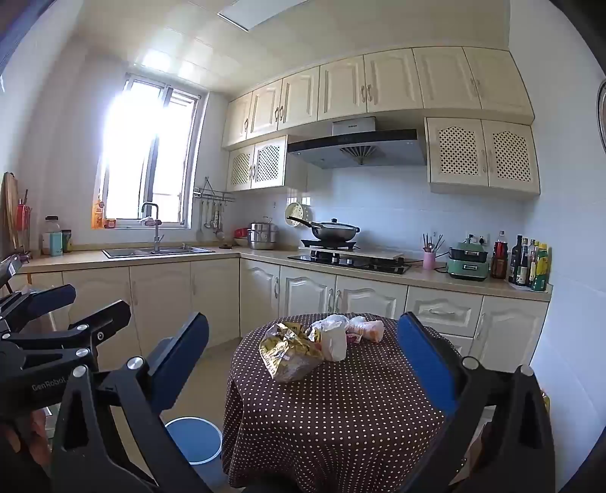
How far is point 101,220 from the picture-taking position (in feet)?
4.142

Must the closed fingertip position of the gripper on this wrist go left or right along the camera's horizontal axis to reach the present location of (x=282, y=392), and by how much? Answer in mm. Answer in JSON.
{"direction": "left", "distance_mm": 36}

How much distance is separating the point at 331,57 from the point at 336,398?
2024 millimetres

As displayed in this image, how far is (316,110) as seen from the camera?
1.505 metres

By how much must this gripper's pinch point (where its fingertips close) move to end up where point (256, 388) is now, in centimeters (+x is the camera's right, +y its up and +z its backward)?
(-8.5, -22.2, -23.8)

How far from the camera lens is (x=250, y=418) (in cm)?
31.4

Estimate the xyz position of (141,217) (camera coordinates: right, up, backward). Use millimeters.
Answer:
(-1313, 244, -1580)

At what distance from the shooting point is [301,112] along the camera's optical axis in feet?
5.178

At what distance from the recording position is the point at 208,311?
153.6 cm

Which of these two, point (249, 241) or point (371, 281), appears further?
point (249, 241)

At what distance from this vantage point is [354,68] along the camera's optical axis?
130.2 cm

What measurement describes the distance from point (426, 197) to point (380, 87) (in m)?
0.842

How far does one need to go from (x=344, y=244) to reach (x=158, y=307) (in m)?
1.297

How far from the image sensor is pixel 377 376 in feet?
1.358

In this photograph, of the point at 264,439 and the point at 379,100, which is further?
the point at 379,100

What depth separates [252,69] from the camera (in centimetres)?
158.0

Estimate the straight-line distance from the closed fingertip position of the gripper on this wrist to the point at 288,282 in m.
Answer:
1.382

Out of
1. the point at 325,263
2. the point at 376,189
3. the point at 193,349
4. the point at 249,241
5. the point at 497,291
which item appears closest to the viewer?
the point at 193,349

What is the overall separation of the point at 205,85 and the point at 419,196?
7.228 ft

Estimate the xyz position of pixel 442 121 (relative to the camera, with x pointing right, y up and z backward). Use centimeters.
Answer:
(88.1, 79.0, -111.5)

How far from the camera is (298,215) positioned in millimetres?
2081

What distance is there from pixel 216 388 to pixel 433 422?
1334mm

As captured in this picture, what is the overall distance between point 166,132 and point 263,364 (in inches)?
85.33

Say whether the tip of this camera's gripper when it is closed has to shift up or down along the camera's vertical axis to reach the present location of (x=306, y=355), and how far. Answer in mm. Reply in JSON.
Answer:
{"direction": "down", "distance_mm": 163}

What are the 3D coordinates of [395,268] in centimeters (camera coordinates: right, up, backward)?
(55.6, -12.4, -131.2)

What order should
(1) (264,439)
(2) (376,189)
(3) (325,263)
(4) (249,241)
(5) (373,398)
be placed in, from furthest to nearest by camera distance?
1. (4) (249,241)
2. (2) (376,189)
3. (3) (325,263)
4. (5) (373,398)
5. (1) (264,439)

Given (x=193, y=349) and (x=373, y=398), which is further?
(x=373, y=398)
